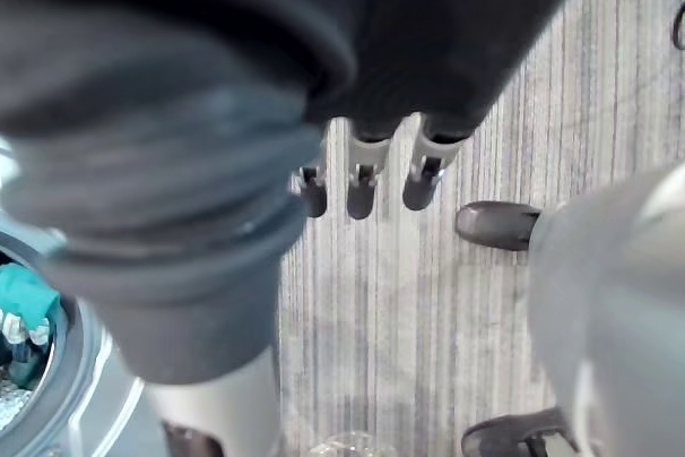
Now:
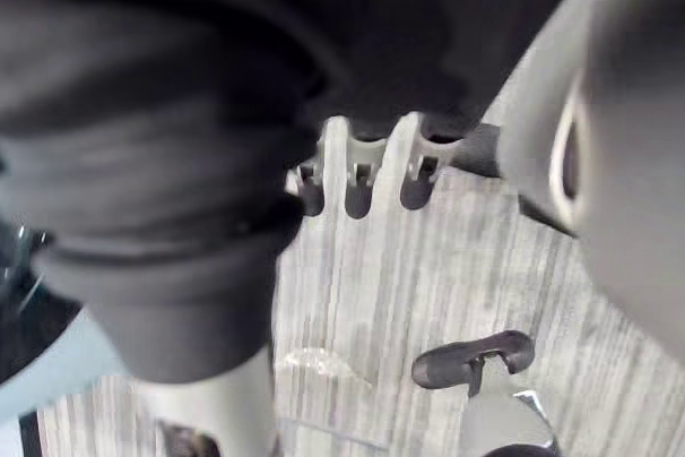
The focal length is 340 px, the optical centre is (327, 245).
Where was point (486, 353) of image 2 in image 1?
[544, 431]
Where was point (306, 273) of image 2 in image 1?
[342, 352]
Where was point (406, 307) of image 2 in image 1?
[448, 383]
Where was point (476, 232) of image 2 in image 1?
[510, 300]
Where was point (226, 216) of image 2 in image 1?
on the gripper
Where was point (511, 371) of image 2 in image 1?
[571, 449]
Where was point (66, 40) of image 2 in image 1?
on the gripper
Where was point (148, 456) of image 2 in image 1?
out of view
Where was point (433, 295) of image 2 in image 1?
[475, 370]
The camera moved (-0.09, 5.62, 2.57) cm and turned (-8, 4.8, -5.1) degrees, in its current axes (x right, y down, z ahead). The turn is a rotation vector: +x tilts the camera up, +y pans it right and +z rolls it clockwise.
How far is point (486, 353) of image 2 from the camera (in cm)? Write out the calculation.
In image 1: (544, 431)
Lens distortion: small
Without the rotation = (544, 431) rotated by (8, -4.8, 5.1) degrees = (481, 382)
Parallax in y = 382 - 353 = 29 px
Pixels from centre = 382 - 245 = 137 px
Depth = (focal length * move down - pixels from centre * move ahead) / parallax = (340 * 5.62 - 137 * 2.57) / 29 = (1910.8 - 352.09) / 29 = 1558.71 / 29 = 53.7 cm
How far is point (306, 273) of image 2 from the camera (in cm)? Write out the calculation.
In image 1: (342, 352)
Lens distortion: small
Without the rotation = (342, 352) rotated by (8, -4.8, 5.1) degrees = (306, 301)
Parallax in y = 301 - 273 = 28 px
Pixels from centre = 301 - 245 = 56 px
Depth = (focal length * move down - pixels from centre * move ahead) / parallax = (340 * 5.62 - 56 * 2.57) / 28 = (1910.8 - 143.92) / 28 = 1766.88 / 28 = 63.1 cm
